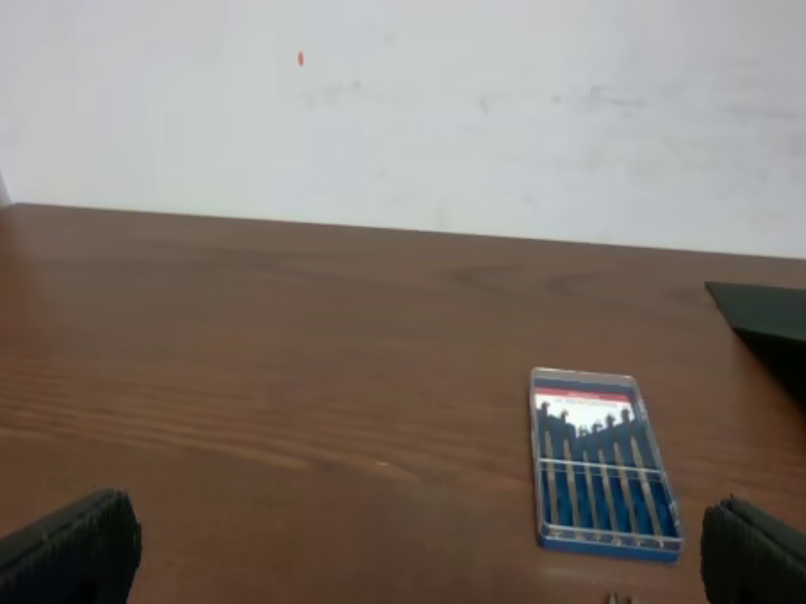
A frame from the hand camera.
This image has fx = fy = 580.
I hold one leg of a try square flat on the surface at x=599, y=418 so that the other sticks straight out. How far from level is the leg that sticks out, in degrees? Approximately 87 degrees.
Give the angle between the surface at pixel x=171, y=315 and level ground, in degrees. Approximately 0 degrees.
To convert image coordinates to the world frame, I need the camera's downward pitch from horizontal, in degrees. Approximately 30 degrees.
